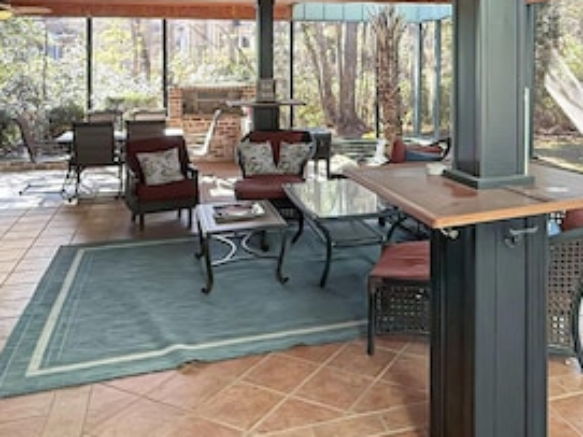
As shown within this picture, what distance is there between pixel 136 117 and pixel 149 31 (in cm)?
302

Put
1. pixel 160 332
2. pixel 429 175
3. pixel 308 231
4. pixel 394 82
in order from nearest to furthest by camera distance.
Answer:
pixel 429 175
pixel 160 332
pixel 308 231
pixel 394 82

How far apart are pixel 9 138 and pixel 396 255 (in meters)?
9.17

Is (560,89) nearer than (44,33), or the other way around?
(560,89)

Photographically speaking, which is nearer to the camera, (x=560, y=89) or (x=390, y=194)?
(x=390, y=194)

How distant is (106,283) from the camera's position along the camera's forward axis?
182 inches

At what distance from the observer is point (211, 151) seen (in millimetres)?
11809

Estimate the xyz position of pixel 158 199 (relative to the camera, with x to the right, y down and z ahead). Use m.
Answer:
(-1.15, -0.19, 5.94)

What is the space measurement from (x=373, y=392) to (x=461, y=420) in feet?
2.81

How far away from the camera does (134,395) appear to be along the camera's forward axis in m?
3.05

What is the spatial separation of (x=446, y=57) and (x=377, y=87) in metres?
1.20

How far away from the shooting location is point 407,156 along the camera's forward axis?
5.57 m

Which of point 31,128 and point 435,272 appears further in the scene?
point 31,128

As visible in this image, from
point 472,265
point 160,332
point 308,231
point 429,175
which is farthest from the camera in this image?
point 308,231

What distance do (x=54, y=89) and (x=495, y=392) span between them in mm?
10663

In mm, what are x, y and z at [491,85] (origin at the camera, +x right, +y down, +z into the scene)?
(651, -433, 1983)

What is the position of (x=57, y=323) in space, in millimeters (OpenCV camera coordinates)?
(-1304, 586, 3908)

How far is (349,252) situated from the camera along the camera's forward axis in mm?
5191

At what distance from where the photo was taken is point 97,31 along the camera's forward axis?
461 inches

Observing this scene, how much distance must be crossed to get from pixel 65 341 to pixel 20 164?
7.94 m

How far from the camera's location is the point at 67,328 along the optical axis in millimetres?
3839

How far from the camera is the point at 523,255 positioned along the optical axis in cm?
203

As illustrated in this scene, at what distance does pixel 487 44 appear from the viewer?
195 centimetres
